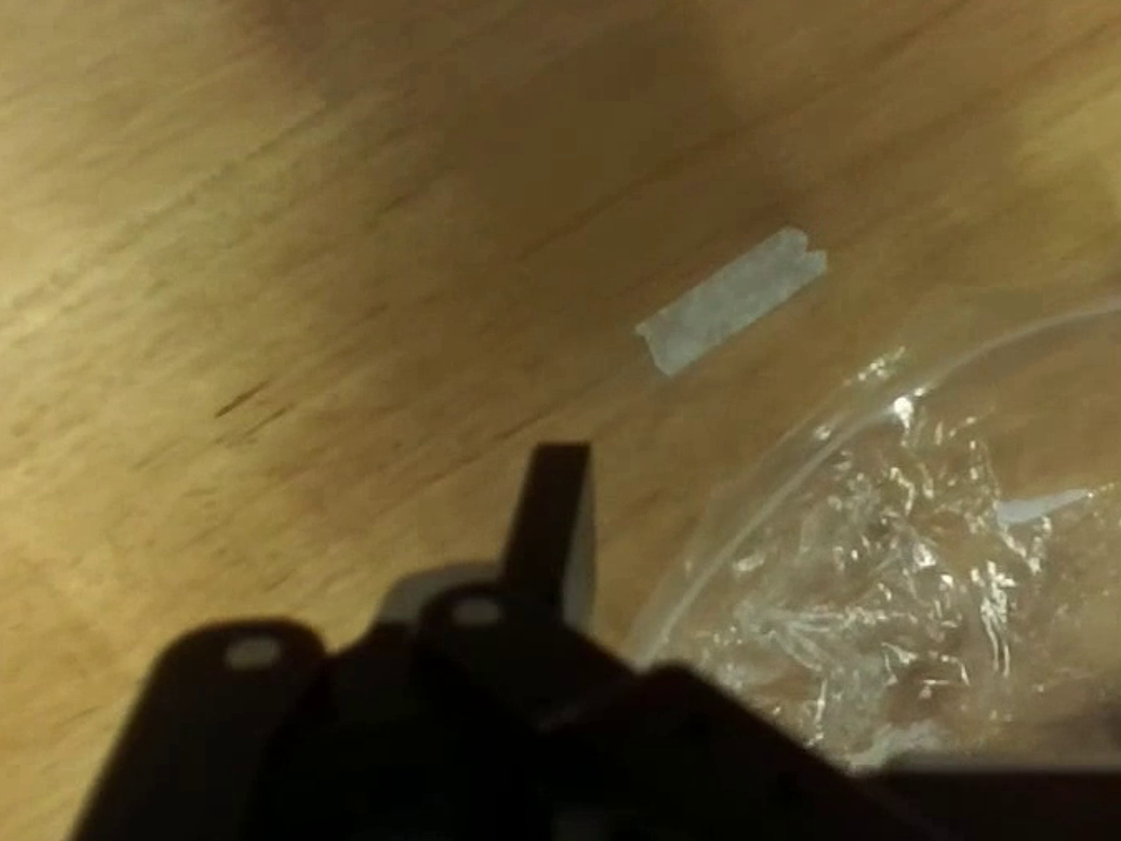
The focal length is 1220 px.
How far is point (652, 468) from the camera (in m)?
0.25
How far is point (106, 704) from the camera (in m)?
0.24
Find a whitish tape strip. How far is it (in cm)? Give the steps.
Position in the image: (720, 307)
Edge pixels: (651, 352), (809, 248)
Size in pixels = √((809 − 651)² + (352 − 248)²) = 189 px
Real size ≈ 3.9 cm
Depth = focal length × real size / size in pixels = 1220 × 3.9 / 189 = 25.2 cm
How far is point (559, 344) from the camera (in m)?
0.24
